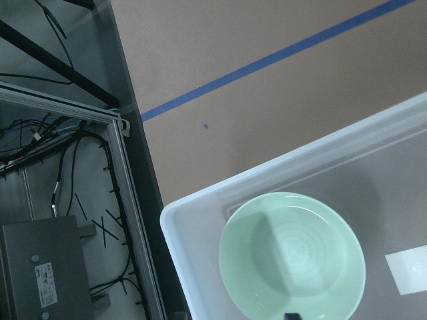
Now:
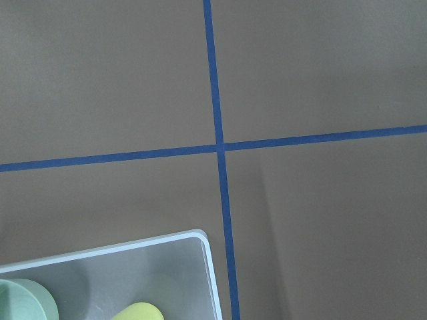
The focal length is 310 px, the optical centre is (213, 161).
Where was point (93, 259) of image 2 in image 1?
[374, 157]
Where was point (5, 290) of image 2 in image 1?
[263, 220]
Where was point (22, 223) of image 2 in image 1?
[262, 136]
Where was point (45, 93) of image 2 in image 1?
out of view
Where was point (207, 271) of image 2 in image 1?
out of view
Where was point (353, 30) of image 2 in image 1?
out of view
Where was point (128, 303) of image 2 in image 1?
out of view
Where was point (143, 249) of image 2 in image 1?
out of view
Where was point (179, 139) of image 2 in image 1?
out of view
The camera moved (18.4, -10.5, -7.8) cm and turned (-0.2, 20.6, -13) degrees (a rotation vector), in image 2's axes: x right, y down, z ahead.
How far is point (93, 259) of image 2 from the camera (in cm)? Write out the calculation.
Match in image 1: (374, 157)
Lens distortion: small
Without the rotation = (374, 157) rotated by (0.2, -20.6, 13) degrees = (248, 177)
Parallax in x = 248 - 93 = 155 px
Pixels from centre = 248 - 213 = 35 px
Depth = (focal length · move right - pixels from centre · move ahead) / parallax = (310 · 18.4 - 35 · (-7.8)) / 155 = (5704 - (-273)) / 155 = 5977 / 155 = 38.6 cm
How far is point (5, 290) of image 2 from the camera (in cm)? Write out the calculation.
Match in image 1: (263, 220)
Lens distortion: small
Without the rotation = (263, 220) rotated by (0.2, -20.6, 13) degrees = (136, 217)
Parallax in x = 136 - 5 = 131 px
Pixels from centre = 136 - 213 = -77 px
Depth = (focal length · move right - pixels from centre · move ahead) / parallax = (310 · 18.4 - (-77) · (-7.8)) / 131 = (5704 - 600.6) / 131 = 5103.4 / 131 = 39.0 cm
